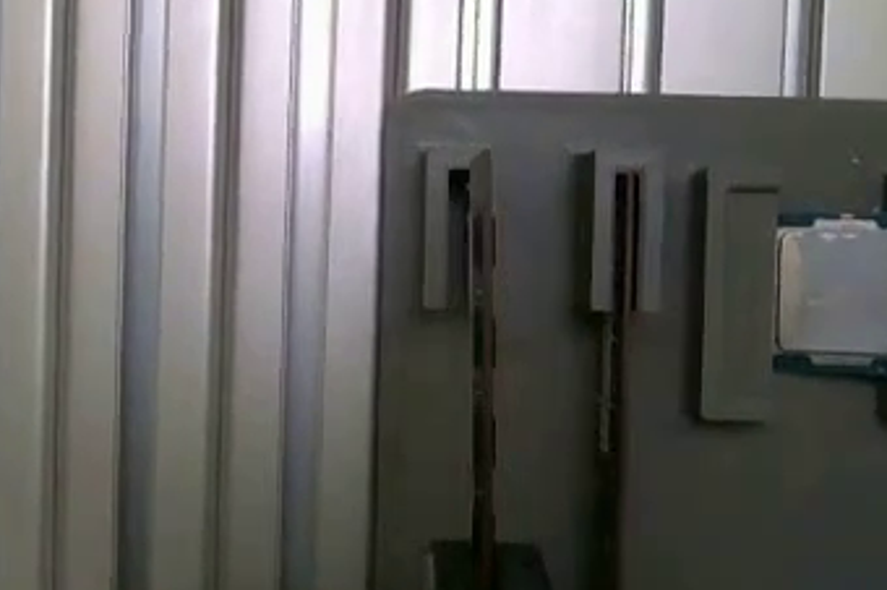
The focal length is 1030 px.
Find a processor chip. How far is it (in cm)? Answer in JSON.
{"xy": [851, 270], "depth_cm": 23.4}
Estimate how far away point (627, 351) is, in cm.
23.8
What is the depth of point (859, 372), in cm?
23.7
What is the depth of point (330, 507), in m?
0.249
